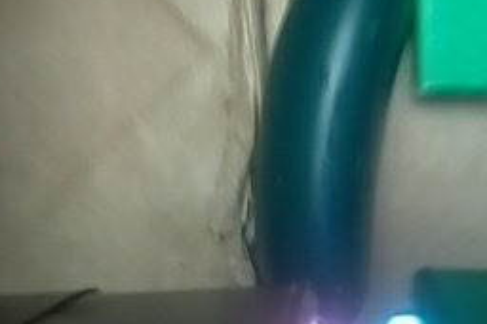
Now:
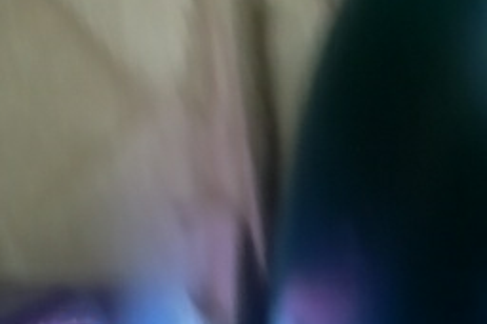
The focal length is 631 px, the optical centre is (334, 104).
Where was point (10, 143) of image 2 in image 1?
[140, 72]
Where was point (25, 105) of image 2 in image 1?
[149, 53]
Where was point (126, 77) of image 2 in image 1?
[200, 37]
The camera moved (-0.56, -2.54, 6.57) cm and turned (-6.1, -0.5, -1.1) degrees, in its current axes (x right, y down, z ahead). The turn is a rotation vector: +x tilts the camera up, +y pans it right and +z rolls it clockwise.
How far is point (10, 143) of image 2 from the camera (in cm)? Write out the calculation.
Same point in image 1: (140, 72)
Lens distortion: too large to triangulate
Depth ≈ 6.4 cm
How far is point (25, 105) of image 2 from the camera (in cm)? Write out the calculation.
Same point in image 1: (149, 53)
Lens distortion: too large to triangulate
Depth ≈ 6.3 cm
